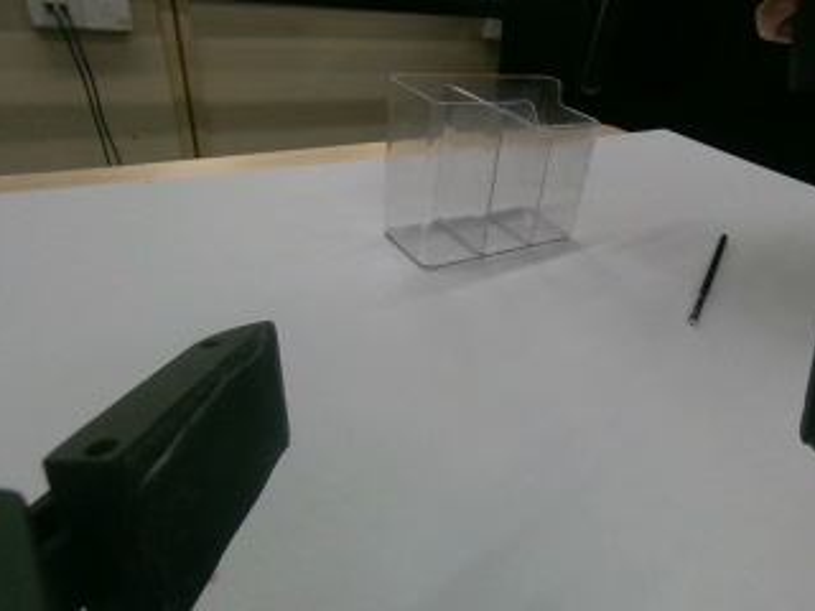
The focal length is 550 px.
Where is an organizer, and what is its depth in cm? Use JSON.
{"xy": [490, 146], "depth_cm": 31.5}
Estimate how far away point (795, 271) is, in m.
0.414
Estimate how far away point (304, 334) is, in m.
0.271
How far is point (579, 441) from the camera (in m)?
0.237
